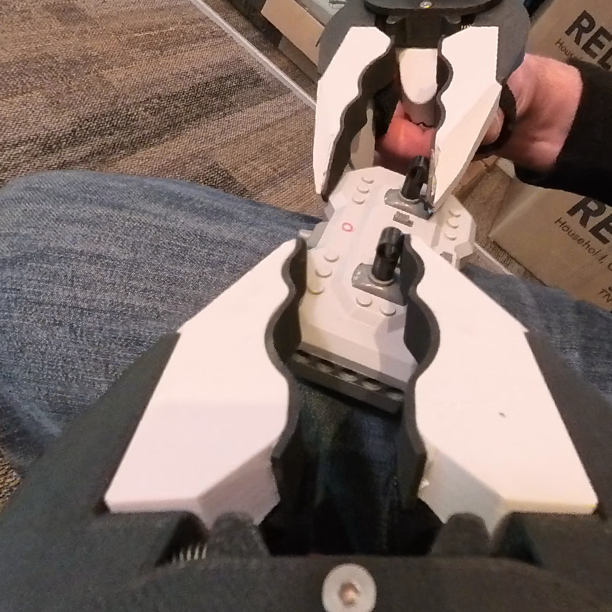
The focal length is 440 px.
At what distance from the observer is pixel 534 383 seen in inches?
3.05

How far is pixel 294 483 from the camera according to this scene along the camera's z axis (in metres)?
0.147

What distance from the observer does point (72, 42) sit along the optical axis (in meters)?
1.159

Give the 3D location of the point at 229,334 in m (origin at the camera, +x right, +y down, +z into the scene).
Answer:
(-0.015, 0.006, 0.096)

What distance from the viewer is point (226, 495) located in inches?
2.65

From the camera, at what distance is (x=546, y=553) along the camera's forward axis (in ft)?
0.179

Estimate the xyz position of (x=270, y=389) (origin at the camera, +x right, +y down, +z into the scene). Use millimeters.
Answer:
(-5, 15, 82)

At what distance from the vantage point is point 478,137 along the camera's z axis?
170 mm

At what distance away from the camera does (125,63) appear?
1.195 meters

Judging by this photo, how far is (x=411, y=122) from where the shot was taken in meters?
0.236

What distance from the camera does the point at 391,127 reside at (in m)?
0.236
